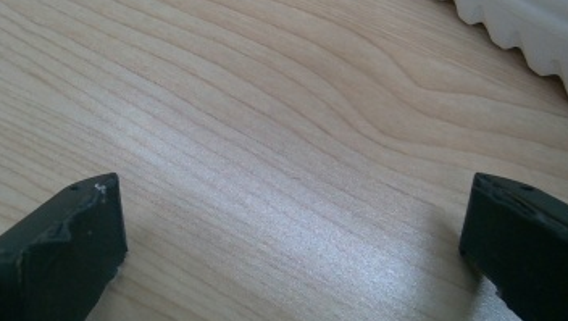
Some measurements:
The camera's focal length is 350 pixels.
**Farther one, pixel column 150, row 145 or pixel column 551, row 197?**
pixel column 150, row 145

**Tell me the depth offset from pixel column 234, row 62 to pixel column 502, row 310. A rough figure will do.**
-3 centimetres

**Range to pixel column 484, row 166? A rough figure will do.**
12 centimetres

